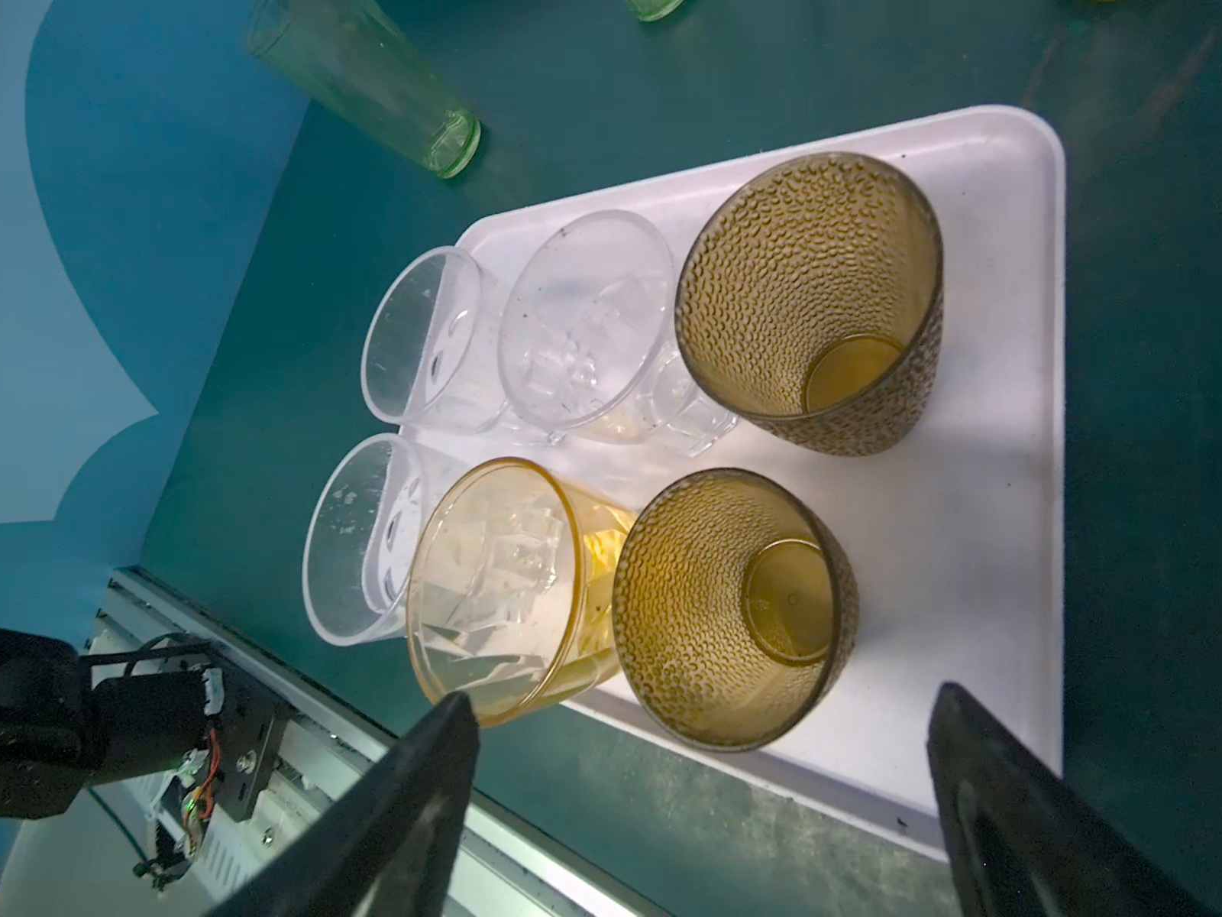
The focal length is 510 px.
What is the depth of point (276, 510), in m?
0.435
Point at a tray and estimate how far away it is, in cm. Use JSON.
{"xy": [944, 513], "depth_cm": 20.2}
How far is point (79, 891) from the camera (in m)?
0.420
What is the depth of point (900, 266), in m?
0.171
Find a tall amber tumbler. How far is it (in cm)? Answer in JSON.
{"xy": [812, 275], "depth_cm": 19.8}
